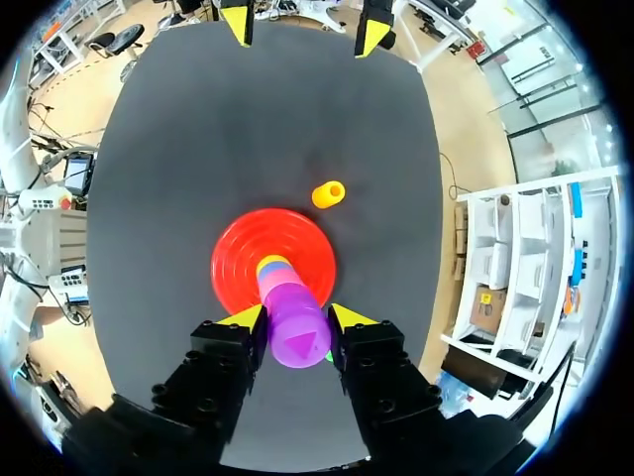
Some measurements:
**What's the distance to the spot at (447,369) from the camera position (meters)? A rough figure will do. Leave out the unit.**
1.22

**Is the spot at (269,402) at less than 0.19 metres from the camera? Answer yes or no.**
no

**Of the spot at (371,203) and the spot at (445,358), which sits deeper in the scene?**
spot at (445,358)

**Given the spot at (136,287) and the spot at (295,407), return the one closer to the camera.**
spot at (136,287)

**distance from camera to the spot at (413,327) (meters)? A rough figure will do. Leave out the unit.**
0.35

